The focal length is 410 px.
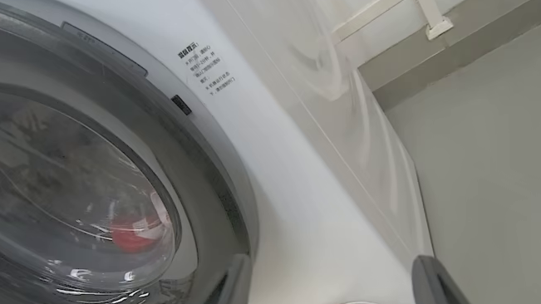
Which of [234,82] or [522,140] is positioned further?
[522,140]

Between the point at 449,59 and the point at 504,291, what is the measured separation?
687 mm

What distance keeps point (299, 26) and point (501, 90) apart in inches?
21.89

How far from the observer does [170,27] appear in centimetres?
37.3

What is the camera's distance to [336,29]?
1138 mm

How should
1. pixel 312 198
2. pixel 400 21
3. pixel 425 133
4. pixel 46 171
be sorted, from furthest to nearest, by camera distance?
pixel 400 21 > pixel 425 133 > pixel 46 171 > pixel 312 198

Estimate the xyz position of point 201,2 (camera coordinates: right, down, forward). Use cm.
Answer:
(-5.6, -12.2, 36.3)

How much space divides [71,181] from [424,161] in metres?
0.672

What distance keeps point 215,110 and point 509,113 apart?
2.184 feet

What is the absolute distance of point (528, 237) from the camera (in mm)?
561

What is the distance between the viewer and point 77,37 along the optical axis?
1.188 feet

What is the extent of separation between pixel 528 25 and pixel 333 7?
0.503 metres

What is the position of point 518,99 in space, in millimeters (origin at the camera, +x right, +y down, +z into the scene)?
(511, -111, 807)

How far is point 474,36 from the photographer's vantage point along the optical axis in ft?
3.297

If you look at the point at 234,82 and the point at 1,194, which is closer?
the point at 234,82

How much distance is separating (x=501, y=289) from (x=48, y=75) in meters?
0.594

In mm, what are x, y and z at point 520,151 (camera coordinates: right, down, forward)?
(452, -3, 699)

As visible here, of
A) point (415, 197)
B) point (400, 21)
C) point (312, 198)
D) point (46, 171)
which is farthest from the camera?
point (400, 21)

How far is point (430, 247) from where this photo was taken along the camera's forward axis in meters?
0.647

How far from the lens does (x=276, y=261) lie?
0.509 meters

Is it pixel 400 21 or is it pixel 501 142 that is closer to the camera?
pixel 501 142

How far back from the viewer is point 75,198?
56.6cm

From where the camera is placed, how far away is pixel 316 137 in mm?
429
